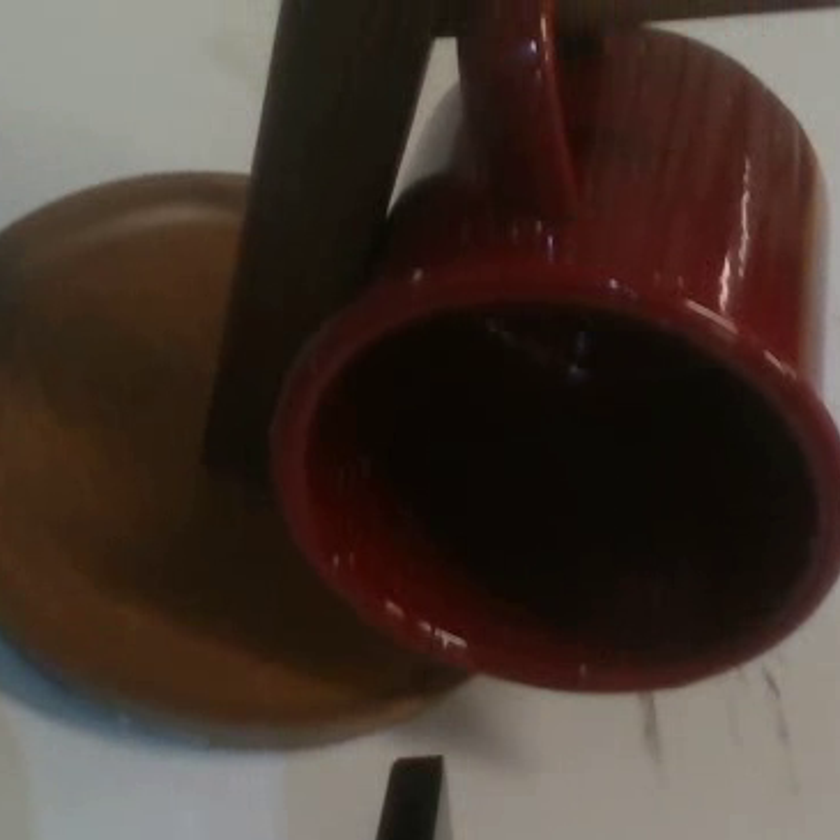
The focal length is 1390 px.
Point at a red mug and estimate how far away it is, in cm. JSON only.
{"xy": [562, 466], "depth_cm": 31.0}
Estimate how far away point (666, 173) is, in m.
0.23
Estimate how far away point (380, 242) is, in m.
0.24
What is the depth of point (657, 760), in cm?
31.8
